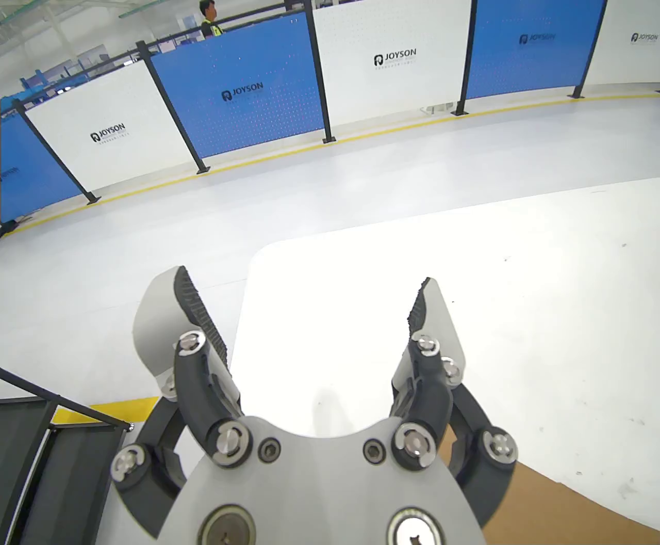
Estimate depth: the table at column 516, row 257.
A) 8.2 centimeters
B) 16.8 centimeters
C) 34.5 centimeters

C

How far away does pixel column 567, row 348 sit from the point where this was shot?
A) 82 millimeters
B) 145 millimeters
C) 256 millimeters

C

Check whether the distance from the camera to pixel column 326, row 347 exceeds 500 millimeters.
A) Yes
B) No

B

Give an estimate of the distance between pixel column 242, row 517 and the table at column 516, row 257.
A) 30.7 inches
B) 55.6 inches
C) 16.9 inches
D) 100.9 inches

C

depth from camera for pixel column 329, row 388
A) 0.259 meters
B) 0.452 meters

A

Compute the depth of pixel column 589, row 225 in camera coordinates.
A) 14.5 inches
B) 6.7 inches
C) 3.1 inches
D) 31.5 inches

A

